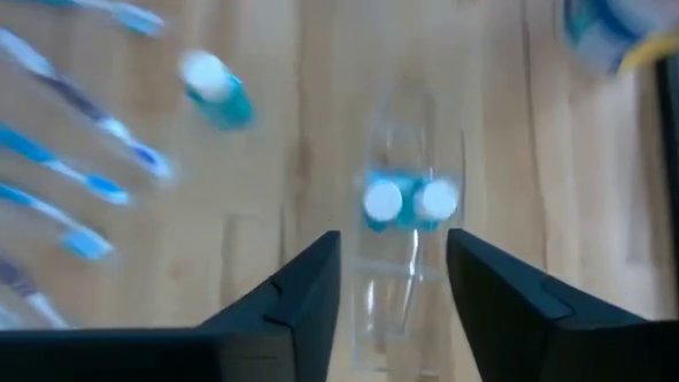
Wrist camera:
If this photo were flipped left to right, would the white cap seen at x=382, y=198 appear to the left or right of the white-capped blue bottle seen at x=215, y=90? Format: JSON
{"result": "left"}
Plotting raw top-origin pixel (x, y) centers on a standard y-up chart, which point sits nearer the chart's top, the white-capped blue bottle seen at x=215, y=90 or the white cap seen at x=382, y=198? Format: JSON
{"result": "the white cap"}
Seen from the reverse side of a transparent slide of this photo, which side of the white cap seen at x=382, y=198 is the white-capped blue bottle seen at x=215, y=90 on: left or right? Format: JSON
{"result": "right"}
Rotate this image 180 degrees: would the white cap seen at x=382, y=198 then appear higher than the white-capped blue bottle seen at x=215, y=90? Format: JSON
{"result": "yes"}
